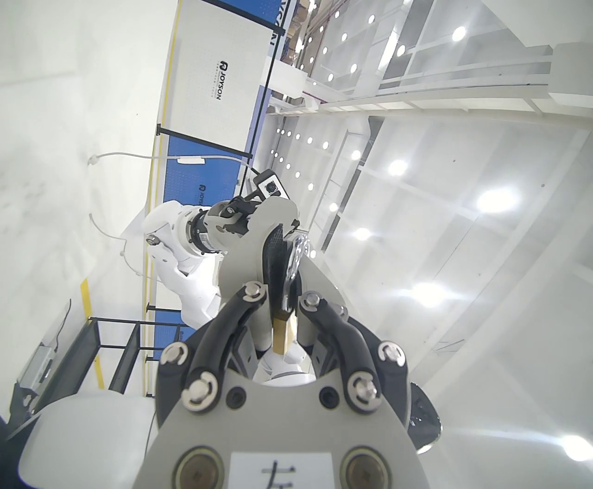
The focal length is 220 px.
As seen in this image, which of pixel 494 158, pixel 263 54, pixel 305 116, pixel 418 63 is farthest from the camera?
pixel 305 116

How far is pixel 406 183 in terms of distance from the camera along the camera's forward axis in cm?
787.2

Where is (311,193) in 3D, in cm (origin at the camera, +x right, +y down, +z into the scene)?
(128.2, -275.4, 1202.4)

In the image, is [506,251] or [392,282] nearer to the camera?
[506,251]

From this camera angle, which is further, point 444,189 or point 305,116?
point 305,116

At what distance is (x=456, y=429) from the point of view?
5292 mm

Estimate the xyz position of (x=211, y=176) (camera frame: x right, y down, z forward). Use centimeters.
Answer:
(-105.9, -93.6, 303.0)

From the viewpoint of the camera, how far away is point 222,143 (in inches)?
112.59

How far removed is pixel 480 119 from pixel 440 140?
129.2cm

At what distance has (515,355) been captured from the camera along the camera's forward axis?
4.527m

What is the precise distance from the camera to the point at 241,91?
2.574 meters

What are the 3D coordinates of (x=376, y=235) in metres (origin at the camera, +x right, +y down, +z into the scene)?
(3.516, -0.343, 8.726)

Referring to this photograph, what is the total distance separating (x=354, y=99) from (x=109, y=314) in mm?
10721

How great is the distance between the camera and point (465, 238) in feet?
19.655

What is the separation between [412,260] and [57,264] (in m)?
8.408

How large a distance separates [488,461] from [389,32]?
1368.9cm

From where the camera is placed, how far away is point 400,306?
7.517 metres

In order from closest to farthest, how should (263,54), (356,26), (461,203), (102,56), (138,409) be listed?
1. (102,56)
2. (138,409)
3. (263,54)
4. (461,203)
5. (356,26)

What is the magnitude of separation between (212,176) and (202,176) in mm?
144

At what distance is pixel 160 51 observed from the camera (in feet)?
1.512

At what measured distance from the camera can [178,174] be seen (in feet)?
9.716

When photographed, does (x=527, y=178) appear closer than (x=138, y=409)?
No

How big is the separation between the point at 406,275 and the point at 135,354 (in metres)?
7.727
